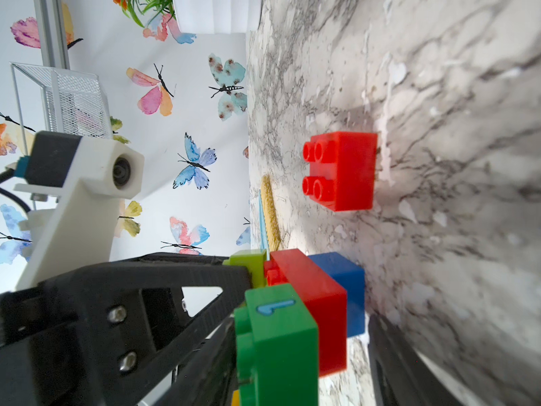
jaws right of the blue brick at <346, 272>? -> no
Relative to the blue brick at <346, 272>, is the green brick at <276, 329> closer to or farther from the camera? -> closer
